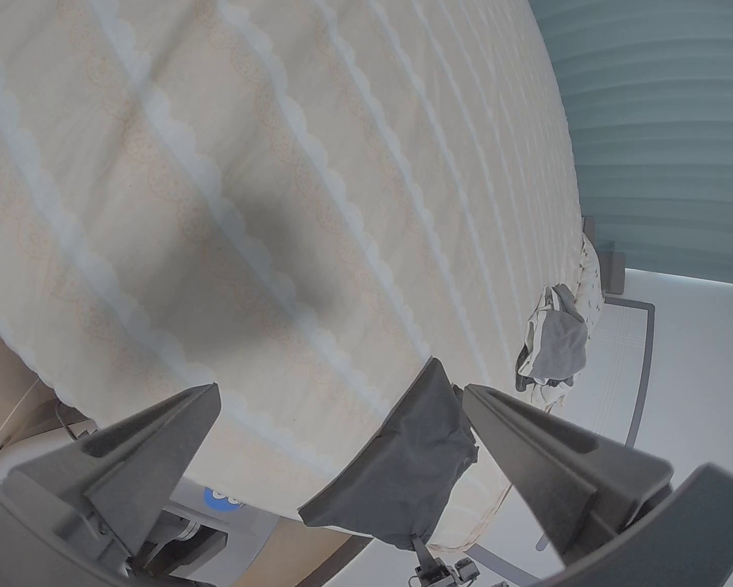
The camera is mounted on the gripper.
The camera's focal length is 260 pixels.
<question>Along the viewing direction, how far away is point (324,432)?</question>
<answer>Close to 0.217 m.</answer>
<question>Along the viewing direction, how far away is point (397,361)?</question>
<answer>Close to 0.265 m.</answer>
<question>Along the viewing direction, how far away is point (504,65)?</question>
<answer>Close to 0.357 m.</answer>
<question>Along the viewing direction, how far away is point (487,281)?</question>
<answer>Close to 0.376 m.</answer>
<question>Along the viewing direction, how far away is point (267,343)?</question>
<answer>Close to 0.167 m.</answer>
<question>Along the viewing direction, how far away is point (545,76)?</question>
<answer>Close to 0.592 m.</answer>
